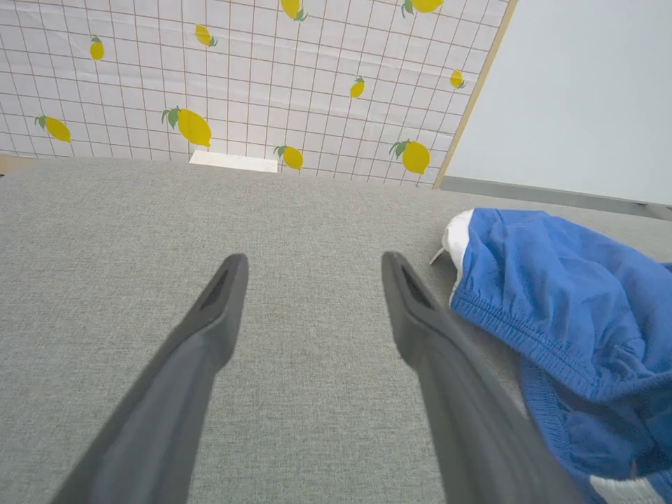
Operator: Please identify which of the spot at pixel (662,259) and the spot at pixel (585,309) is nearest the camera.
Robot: The spot at pixel (585,309)
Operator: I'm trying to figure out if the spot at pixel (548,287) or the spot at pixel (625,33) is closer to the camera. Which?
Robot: The spot at pixel (548,287)
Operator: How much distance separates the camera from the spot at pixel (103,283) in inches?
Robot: 8.9 inches
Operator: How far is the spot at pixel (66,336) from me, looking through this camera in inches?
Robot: 7.5 inches
